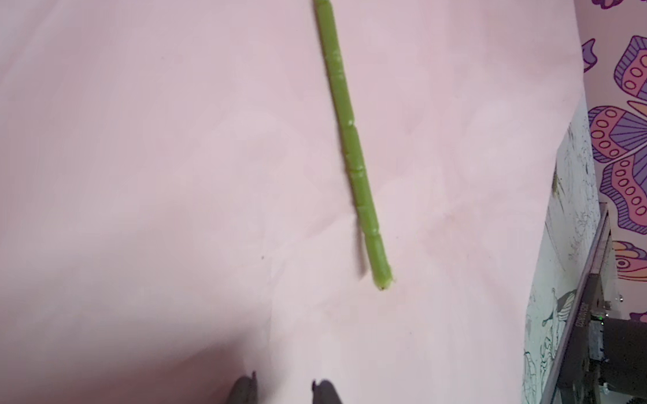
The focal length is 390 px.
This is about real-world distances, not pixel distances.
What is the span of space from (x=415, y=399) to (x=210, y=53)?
136 mm

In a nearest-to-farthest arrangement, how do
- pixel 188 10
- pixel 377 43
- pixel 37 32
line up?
pixel 37 32, pixel 188 10, pixel 377 43

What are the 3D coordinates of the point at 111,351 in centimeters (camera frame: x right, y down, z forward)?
(-4.1, 2.7, 7.3)

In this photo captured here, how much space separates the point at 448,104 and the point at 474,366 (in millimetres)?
115

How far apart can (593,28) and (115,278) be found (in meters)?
0.72

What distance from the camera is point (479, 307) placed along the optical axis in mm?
204

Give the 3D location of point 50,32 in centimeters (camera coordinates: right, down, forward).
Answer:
(-4.9, -2.8, 6.3)

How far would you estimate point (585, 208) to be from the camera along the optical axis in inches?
20.24

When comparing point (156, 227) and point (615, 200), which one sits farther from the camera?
point (615, 200)

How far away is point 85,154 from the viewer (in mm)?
68

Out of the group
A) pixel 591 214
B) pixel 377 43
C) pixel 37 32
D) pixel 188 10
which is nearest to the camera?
pixel 37 32

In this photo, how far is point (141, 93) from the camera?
76 mm

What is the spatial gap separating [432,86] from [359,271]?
0.296ft

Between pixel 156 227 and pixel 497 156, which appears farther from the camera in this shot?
pixel 497 156

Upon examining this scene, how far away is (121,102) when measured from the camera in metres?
0.07

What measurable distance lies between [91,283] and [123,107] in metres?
0.03

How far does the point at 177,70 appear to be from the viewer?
0.08m

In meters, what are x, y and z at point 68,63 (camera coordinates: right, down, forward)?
(-0.046, -0.024, 0.065)

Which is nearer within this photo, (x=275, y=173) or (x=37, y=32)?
(x=37, y=32)

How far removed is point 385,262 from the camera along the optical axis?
13.7cm

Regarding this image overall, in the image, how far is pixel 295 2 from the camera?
0.11 metres

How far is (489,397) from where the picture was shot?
0.21 m

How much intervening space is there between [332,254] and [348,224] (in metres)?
0.01
